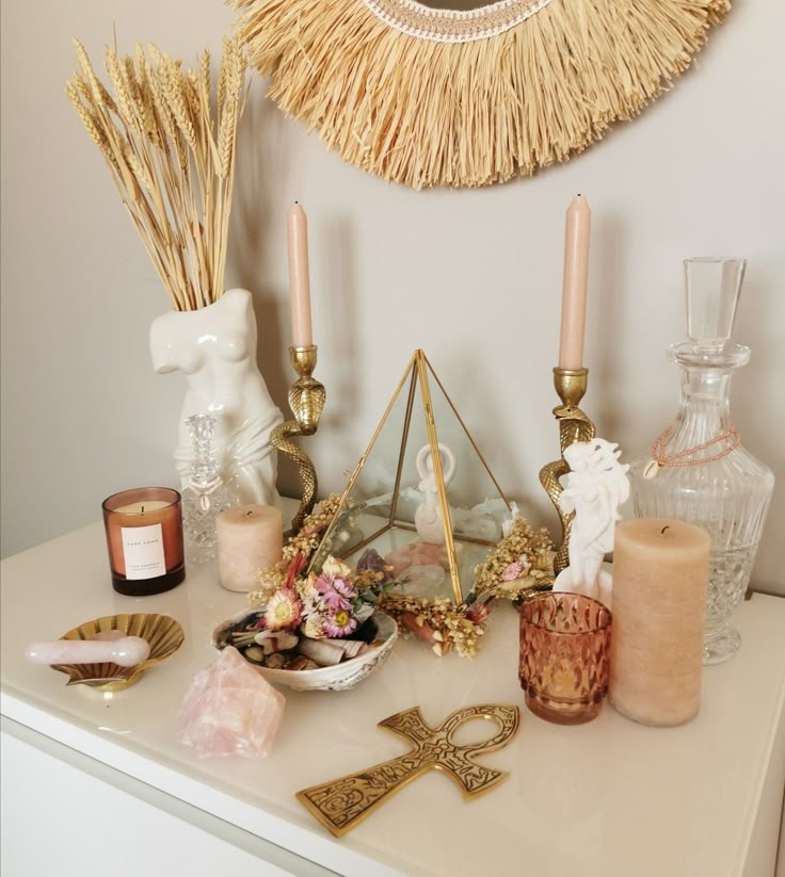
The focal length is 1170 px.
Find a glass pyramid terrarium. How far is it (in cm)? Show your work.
Location: (419, 494)
Edge pixels: (417, 595), (421, 352)
Span in the image = sqrt((421 - 417)^2 + (595 - 352)^2) = 243 px
Physical span: about 18.6 cm
Distance from the camera = focal length * physical span / span in the image = 1170 * 18.6 / 243 = 89.6 cm
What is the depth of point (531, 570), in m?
0.900
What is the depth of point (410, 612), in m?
0.871
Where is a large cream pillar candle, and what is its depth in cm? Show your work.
Location: (657, 620)
Edge pixels: (655, 723), (661, 520)
Span in the image = sqrt((661 - 655)^2 + (723 - 520)^2) = 203 px
Physical span: about 13.0 cm
Distance from the camera = focal length * physical span / span in the image = 1170 * 13.0 / 203 = 74.9 cm
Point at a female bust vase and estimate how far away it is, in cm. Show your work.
Location: (223, 389)
Edge pixels: (197, 310), (261, 504)
Span in the image = sqrt((261 - 197)^2 + (504 - 310)^2) = 204 px
Physical span: about 18.0 cm
Distance from the camera = focal length * physical span / span in the image = 1170 * 18.0 / 204 = 103.2 cm
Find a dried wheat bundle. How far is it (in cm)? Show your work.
Location: (170, 158)
Edge pixels: (140, 47), (206, 305)
Span in the image = sqrt((206 - 140)^2 + (305 - 47)^2) = 266 px
Physical span: about 23.0 cm
Distance from the camera = focal length * physical span / span in the image = 1170 * 23.0 / 266 = 101.2 cm
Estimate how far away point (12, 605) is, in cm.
95.3
